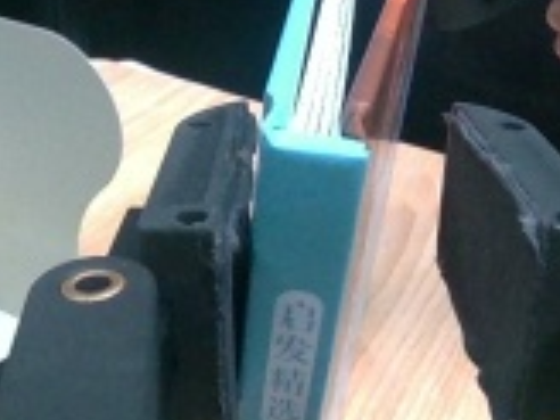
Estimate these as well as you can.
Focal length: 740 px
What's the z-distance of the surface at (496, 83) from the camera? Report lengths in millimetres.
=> Somewhere near 1267 millimetres.
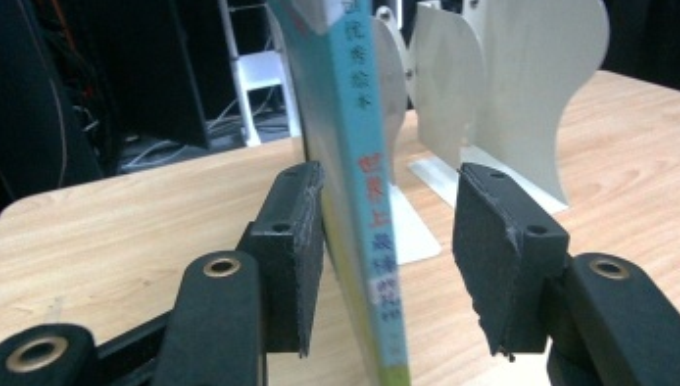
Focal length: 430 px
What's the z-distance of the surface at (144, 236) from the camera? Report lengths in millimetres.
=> Somewhere near 374 millimetres.
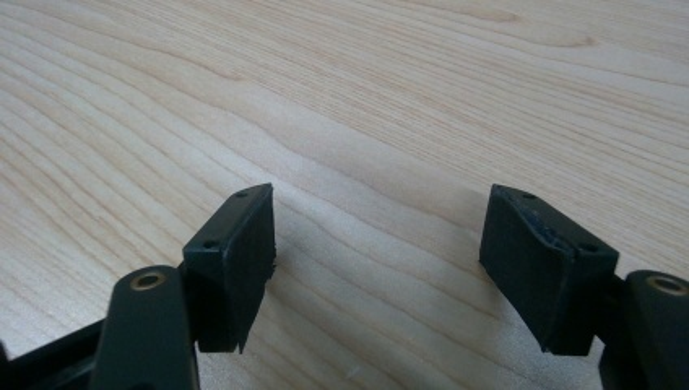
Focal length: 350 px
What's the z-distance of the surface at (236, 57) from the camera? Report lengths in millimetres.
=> Somewhere near 153 millimetres.
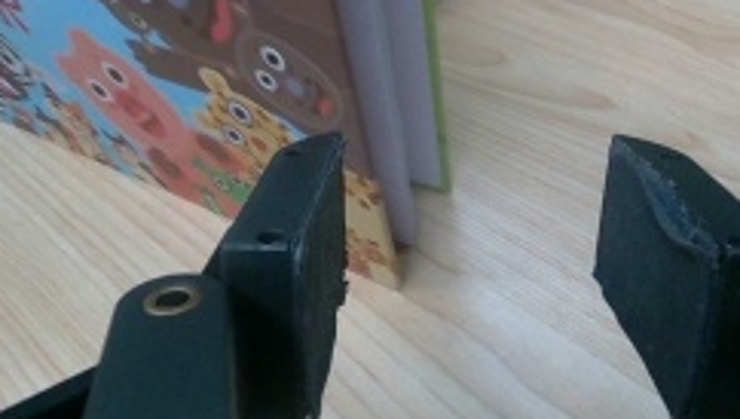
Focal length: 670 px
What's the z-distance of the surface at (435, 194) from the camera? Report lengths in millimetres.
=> Somewhere near 236 millimetres.
